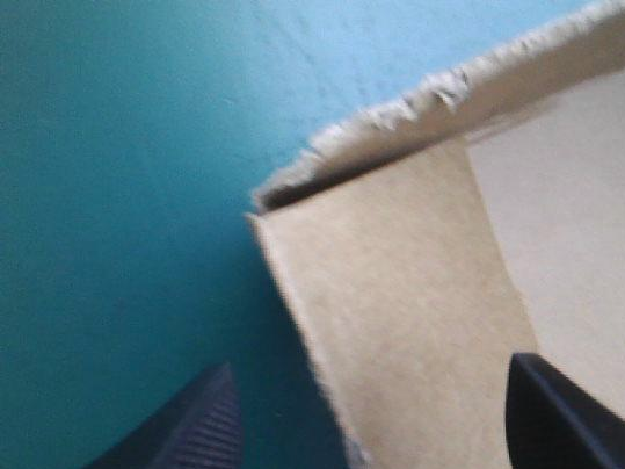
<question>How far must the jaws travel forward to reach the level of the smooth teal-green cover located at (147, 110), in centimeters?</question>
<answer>About 12.8 centimeters.</answer>
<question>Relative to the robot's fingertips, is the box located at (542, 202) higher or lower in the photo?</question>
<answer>Higher.</answer>
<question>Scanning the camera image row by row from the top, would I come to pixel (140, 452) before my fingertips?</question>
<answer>No.</answer>
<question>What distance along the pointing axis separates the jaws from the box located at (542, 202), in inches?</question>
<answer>About 5.1 inches.</answer>
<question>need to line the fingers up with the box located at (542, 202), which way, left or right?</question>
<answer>Right.</answer>
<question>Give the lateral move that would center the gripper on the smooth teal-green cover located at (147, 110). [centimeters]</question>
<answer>Left 8.5 centimeters.</answer>
